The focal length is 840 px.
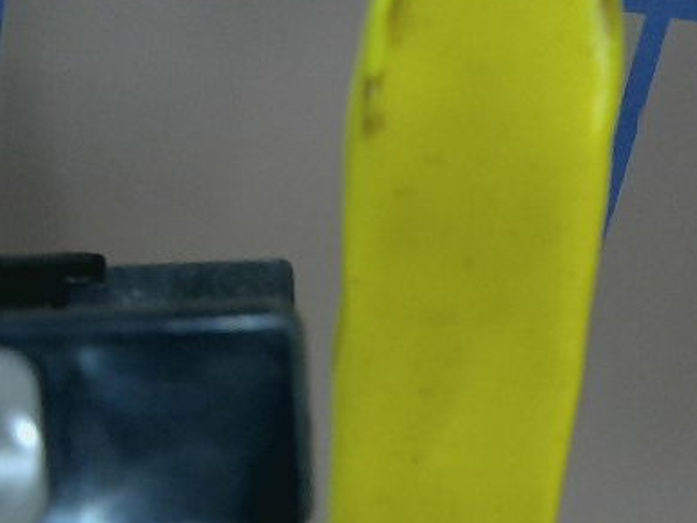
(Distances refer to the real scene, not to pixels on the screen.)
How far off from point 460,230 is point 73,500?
0.179 ft

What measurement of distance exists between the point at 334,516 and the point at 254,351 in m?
0.04

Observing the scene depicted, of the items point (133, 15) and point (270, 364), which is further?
point (133, 15)

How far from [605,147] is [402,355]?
0.03 meters

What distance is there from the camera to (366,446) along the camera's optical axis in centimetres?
10.5

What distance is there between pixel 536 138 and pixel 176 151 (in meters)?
0.40

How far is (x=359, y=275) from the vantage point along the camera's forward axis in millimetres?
103

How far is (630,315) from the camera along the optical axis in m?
0.36

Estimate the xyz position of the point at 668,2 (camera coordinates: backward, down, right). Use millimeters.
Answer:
(-355, -107, 133)

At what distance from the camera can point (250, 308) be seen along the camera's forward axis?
95 millimetres

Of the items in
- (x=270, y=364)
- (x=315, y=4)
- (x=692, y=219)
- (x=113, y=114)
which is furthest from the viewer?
(x=113, y=114)

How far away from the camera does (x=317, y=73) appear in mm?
432

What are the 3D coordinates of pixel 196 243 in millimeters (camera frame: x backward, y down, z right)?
(-471, -10, -85)

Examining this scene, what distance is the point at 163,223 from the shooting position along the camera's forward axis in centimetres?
48.1

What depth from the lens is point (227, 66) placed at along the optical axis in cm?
45.9

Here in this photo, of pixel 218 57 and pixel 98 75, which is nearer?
pixel 218 57

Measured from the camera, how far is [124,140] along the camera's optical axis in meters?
0.49

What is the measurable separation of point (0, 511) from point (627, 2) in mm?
345

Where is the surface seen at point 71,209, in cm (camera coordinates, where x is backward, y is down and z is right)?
(-51.5, -3.2, -17.0)

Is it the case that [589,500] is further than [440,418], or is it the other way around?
[589,500]

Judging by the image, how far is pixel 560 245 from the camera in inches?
3.96

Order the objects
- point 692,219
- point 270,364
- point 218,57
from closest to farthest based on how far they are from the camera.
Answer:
point 270,364 < point 692,219 < point 218,57

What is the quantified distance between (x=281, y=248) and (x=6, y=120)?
22.2 centimetres
